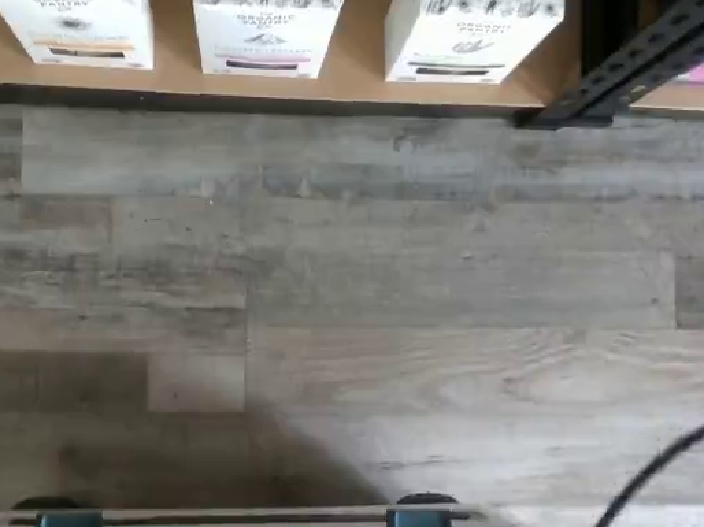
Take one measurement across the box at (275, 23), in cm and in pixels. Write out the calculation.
Actual size ≈ 11.8 cm
Edges: (196, 23), (334, 23)
Apparent size = 334 - 196 = 138 px
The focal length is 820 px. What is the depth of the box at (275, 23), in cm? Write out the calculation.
Depth = focal length × actual size / apparent size = 820 × 11.8 / 138 = 70.1 cm
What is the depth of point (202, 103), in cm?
90.0
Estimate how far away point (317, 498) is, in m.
0.905
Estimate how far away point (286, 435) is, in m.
0.907
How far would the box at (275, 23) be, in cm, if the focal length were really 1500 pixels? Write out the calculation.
Depth = focal length × actual size / apparent size = 1500 × 11.8 / 138 = 128.3 cm
